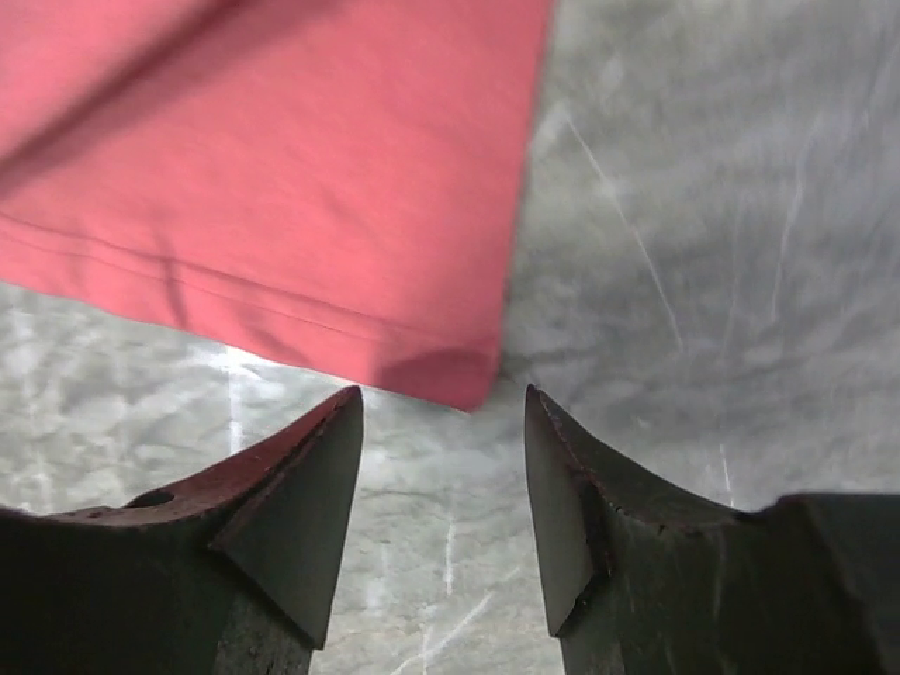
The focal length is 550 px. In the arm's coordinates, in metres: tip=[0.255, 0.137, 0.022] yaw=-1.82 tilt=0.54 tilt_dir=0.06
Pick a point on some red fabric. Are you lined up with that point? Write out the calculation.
Red fabric: pixel (279, 179)
Going straight down, the gripper lands at: (450, 383)
Error right in the picture ≈ -0.046 m
Error up in the picture ≈ 0.058 m
Picture right, in the arm's axes = (cos(yaw), sin(yaw)) = (cos(-1.82), sin(-1.82)) = (-0.247, -0.969)
Picture up, in the arm's axes = (-sin(yaw), cos(yaw)) = (0.969, -0.247)
Move = error right × picture right + error up × picture up = -0.046 × (-0.247, -0.969) + 0.058 × (0.969, -0.247) = (0.068, 0.030) m
Goal = tip + move = (0.255, 0.137) + (0.068, 0.030) = (0.323, 0.167) m
Length of the move = √(0.068² + 0.030²) = 0.074 m
Lined up (within 0.02 m)? 0.074 ≥ 0.02, so no
